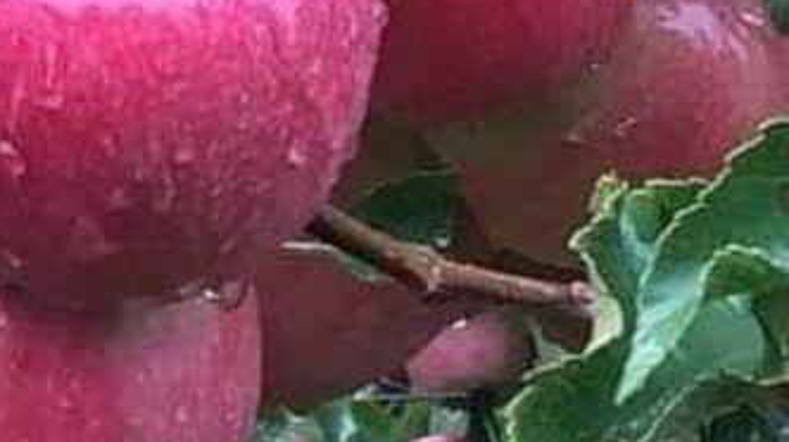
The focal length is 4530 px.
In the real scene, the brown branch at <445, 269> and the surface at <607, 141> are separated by 0.121 m, point to point.
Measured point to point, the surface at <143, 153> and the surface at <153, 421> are 0.059 m apart.
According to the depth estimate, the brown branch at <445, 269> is 0.709 m from the camera.
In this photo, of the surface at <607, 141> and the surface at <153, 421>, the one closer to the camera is the surface at <153, 421>.
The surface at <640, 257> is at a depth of 0.694 m.
